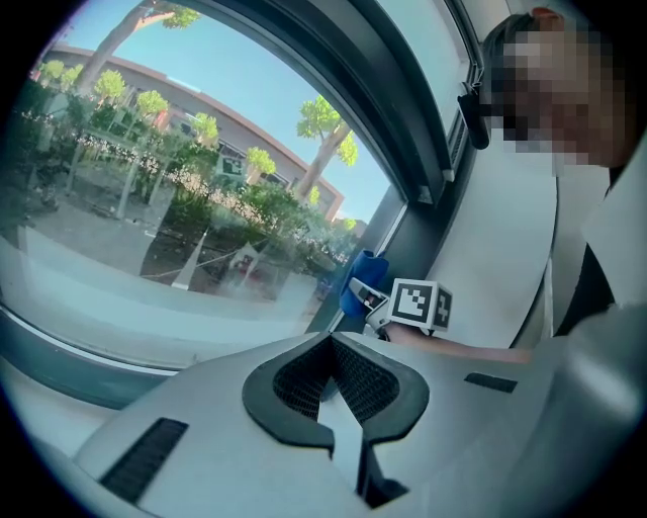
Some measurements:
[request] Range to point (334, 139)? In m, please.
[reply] About 0.252 m from the camera.
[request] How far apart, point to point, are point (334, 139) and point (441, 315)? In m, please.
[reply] Best guess: 0.350 m.
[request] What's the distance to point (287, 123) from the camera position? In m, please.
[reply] Depth: 0.202 m.
